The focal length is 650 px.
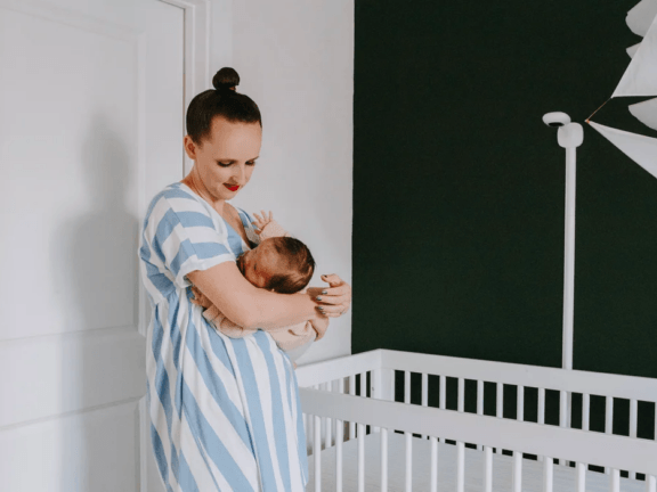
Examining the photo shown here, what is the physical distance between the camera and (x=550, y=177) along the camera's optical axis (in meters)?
2.05

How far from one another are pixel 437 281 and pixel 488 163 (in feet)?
1.45

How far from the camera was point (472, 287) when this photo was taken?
2.20 m

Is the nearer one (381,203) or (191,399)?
(191,399)

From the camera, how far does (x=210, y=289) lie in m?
1.02

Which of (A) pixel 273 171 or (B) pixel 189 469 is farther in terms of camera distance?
(A) pixel 273 171

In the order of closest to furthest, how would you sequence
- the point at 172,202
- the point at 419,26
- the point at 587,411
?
1. the point at 172,202
2. the point at 587,411
3. the point at 419,26

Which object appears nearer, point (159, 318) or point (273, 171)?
point (159, 318)

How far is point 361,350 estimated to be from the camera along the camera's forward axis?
2.47 m

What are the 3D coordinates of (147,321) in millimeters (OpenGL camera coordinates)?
(-462, -194, -1649)

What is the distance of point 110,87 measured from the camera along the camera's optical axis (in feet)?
5.12

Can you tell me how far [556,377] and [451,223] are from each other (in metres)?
0.62

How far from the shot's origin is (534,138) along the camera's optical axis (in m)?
2.08

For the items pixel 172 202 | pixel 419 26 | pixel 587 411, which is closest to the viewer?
pixel 172 202

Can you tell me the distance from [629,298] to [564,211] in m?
0.32

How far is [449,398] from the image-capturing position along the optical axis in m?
2.26

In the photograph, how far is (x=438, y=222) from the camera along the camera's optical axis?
2.27 m

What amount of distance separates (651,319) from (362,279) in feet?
3.24

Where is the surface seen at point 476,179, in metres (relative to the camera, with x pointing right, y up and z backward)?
(0.50, 0.22, -2.19)

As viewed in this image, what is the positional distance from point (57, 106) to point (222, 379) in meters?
0.78

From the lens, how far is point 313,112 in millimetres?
2255

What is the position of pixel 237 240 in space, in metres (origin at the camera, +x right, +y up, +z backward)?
(-0.17, 0.01, -1.18)

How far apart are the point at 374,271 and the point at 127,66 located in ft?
3.92
